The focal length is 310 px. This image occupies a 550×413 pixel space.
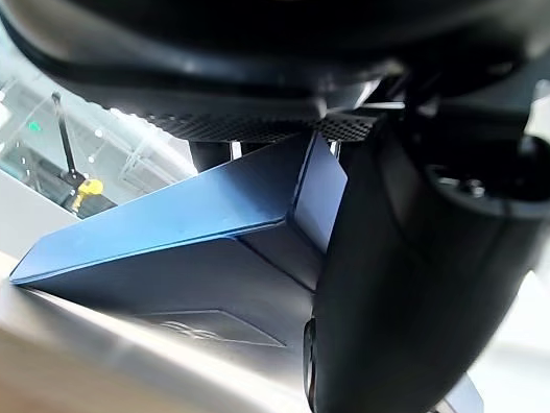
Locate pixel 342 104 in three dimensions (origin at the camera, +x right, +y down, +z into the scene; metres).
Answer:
(0.014, -0.020, 0.063)

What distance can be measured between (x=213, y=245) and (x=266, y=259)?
0.015m

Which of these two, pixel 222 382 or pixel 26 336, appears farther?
pixel 222 382

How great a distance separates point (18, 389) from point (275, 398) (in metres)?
0.124

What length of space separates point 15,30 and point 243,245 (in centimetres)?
6.0

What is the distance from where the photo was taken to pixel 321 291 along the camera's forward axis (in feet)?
0.233

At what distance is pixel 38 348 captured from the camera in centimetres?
11.2

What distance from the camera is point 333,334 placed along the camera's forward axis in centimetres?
6.5

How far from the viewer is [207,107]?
6.5 cm

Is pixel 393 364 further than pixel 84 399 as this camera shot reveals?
No

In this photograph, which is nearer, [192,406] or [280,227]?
[280,227]

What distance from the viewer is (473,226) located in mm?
45

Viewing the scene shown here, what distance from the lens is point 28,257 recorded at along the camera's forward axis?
0.160 metres

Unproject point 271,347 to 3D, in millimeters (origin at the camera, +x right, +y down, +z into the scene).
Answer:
(-1, 60, 129)

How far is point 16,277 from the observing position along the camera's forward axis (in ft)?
0.476

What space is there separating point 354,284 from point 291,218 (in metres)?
0.022

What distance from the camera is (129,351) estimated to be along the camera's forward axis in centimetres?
14.3

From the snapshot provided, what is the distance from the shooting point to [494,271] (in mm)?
47

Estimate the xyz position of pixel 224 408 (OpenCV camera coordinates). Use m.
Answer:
(-0.023, 0.094, 0.140)

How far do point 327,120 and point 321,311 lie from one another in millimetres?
45

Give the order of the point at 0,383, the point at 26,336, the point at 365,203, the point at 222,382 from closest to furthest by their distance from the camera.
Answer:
the point at 365,203 < the point at 0,383 < the point at 26,336 < the point at 222,382

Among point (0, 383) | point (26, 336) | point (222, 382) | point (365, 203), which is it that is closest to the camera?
point (365, 203)

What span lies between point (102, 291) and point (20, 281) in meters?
0.040
